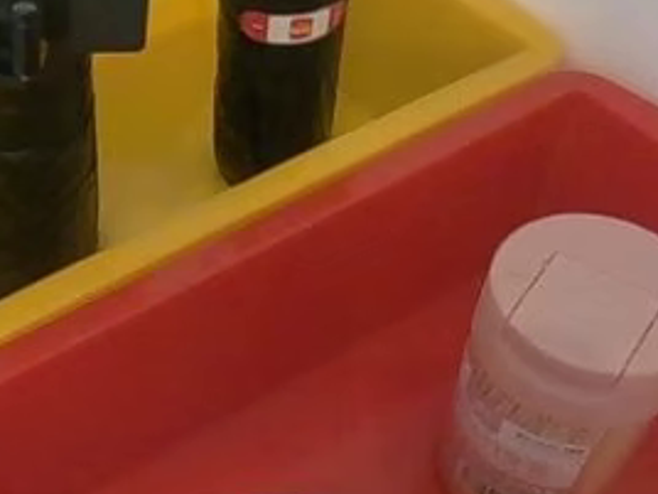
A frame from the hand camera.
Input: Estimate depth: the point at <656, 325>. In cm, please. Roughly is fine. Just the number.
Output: 23
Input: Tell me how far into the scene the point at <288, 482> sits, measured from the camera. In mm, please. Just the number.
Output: 279
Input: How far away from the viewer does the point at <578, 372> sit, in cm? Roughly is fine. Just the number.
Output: 22
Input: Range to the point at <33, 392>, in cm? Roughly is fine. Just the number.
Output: 22
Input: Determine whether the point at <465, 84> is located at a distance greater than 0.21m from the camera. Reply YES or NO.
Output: YES.
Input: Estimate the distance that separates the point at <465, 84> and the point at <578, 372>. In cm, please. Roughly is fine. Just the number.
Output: 12
